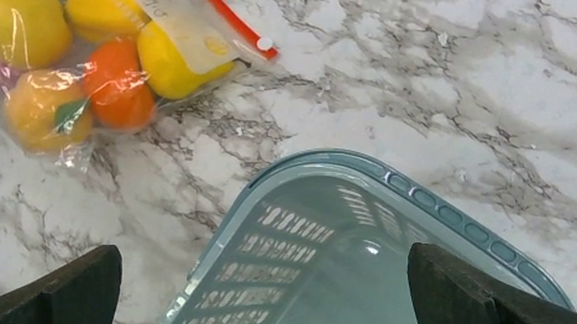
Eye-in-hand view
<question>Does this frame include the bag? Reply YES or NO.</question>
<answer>YES</answer>
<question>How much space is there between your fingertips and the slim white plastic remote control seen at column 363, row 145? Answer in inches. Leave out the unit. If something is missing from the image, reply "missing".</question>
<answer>missing</answer>
